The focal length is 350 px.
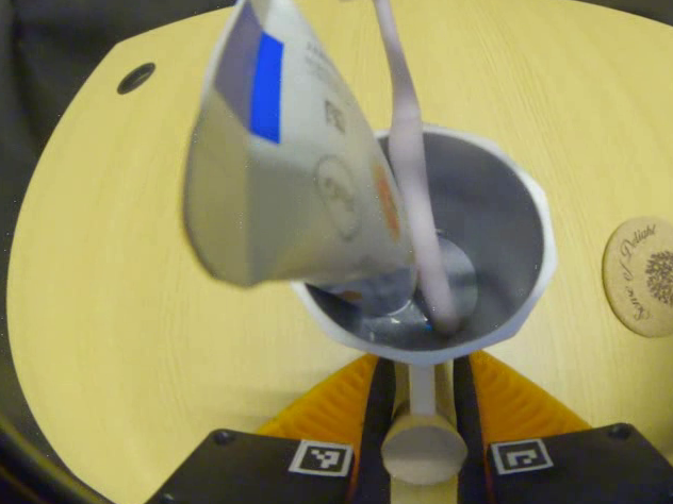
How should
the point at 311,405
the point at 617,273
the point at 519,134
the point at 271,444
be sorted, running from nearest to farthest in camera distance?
the point at 271,444 < the point at 311,405 < the point at 617,273 < the point at 519,134

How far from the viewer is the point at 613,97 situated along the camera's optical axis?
0.212 m

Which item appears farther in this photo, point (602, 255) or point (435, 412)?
point (602, 255)

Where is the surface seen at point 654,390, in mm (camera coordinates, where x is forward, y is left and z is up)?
(139, -206, -124)

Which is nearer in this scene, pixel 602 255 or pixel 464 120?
pixel 602 255

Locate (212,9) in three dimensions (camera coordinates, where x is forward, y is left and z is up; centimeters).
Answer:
(37.7, 22.7, 40.6)

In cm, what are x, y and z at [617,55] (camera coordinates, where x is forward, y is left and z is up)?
(22.5, -30.8, 25.3)

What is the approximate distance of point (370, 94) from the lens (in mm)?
254

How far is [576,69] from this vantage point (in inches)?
9.00

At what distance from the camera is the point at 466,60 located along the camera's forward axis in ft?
0.828

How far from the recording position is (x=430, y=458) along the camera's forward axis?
0.235 feet

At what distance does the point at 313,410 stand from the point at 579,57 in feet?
1.341

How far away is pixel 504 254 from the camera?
0.368ft

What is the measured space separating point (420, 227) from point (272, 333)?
0.461 feet

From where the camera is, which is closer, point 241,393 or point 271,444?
point 271,444

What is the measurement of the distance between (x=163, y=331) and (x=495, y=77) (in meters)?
0.361

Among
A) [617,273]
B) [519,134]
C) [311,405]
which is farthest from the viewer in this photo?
[519,134]

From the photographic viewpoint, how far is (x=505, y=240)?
110 mm

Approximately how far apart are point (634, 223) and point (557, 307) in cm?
10.0

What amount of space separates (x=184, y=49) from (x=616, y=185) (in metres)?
0.509

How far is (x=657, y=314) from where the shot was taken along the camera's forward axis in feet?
0.505

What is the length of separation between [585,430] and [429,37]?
368 millimetres

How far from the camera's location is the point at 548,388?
0.163 meters
